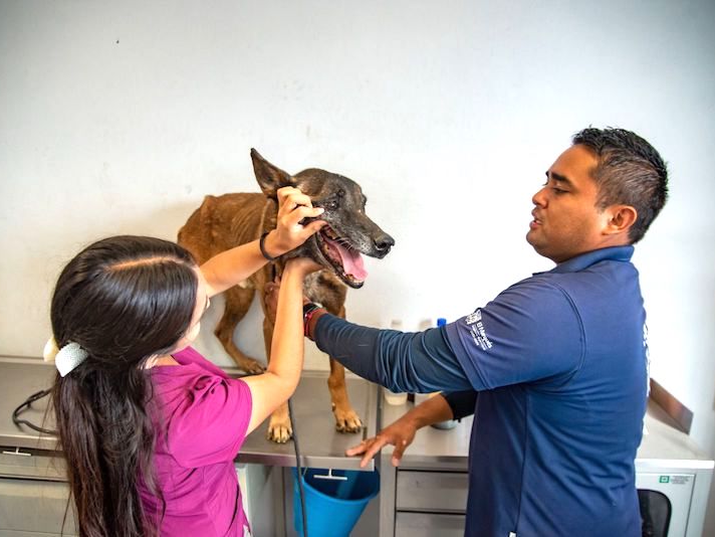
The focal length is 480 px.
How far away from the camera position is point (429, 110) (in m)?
1.97

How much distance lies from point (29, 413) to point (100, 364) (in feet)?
4.23

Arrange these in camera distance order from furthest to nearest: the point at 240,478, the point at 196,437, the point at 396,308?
the point at 396,308 > the point at 240,478 > the point at 196,437

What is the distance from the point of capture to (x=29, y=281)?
92.0 inches

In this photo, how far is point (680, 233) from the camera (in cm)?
205

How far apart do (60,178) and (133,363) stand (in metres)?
1.60

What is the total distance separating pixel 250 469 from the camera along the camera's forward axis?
183 centimetres

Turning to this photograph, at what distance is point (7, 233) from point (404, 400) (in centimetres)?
204

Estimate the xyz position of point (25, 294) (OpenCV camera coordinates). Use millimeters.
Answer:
(-1656, 128, 2354)

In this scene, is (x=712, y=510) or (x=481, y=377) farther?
(x=712, y=510)

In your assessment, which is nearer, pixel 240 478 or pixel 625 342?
pixel 625 342

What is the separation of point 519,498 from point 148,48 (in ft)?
6.99

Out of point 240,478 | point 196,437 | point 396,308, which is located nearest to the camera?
point 196,437

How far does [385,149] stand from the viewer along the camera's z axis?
2.02m

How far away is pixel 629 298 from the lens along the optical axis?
3.76 feet

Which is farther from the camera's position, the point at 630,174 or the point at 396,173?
the point at 396,173

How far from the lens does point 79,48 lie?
2.03 m

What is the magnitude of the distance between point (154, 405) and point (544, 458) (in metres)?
0.92

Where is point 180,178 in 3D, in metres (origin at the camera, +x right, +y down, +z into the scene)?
(-0.80, -0.40, 2.14)

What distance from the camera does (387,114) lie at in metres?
1.99

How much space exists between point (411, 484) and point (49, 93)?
2.22 meters

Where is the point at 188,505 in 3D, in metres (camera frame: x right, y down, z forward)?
(-0.41, 0.57, 1.15)

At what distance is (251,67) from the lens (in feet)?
6.52
